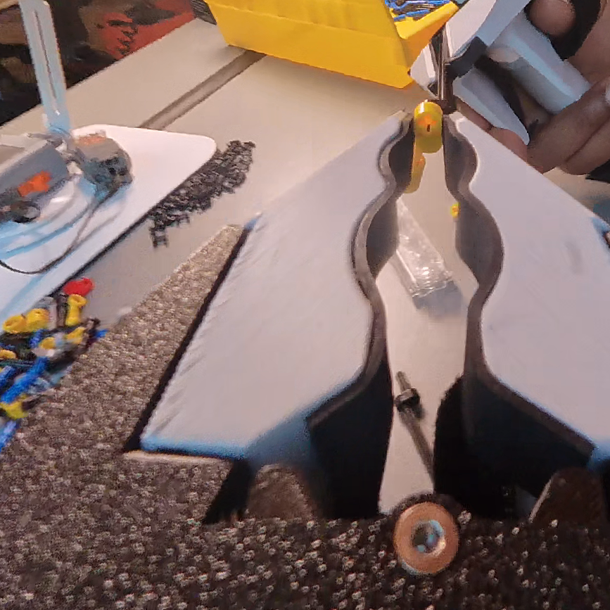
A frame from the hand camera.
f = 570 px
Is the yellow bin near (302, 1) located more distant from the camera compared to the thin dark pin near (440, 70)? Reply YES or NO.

YES

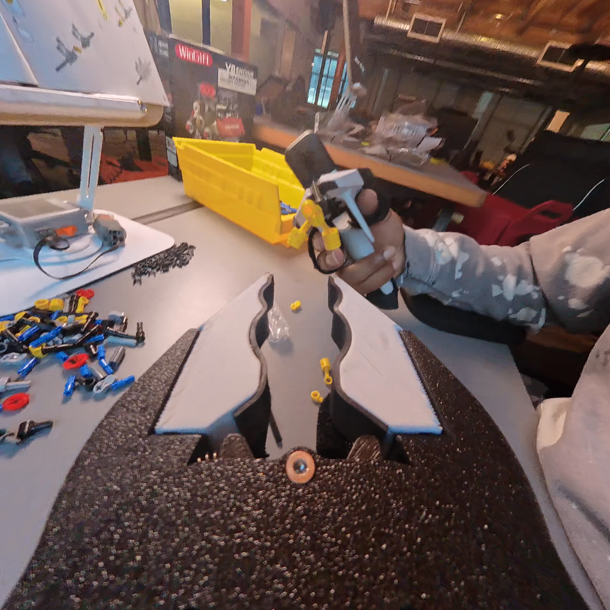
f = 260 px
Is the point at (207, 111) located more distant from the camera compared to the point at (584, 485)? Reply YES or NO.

YES

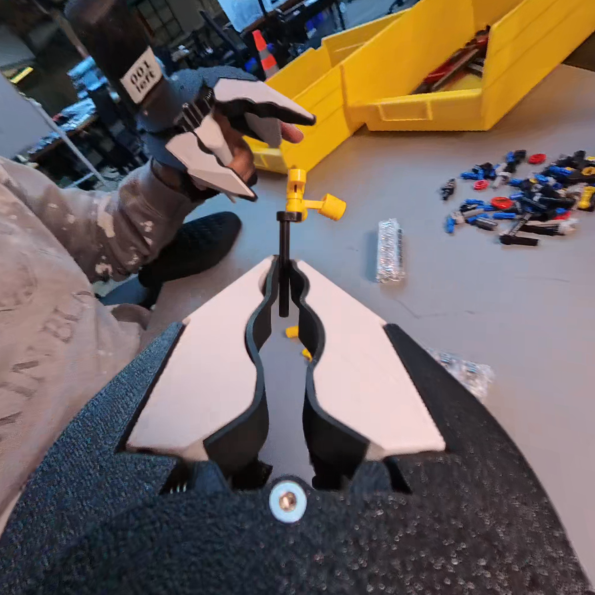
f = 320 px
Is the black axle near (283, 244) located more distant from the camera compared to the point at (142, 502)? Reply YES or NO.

YES

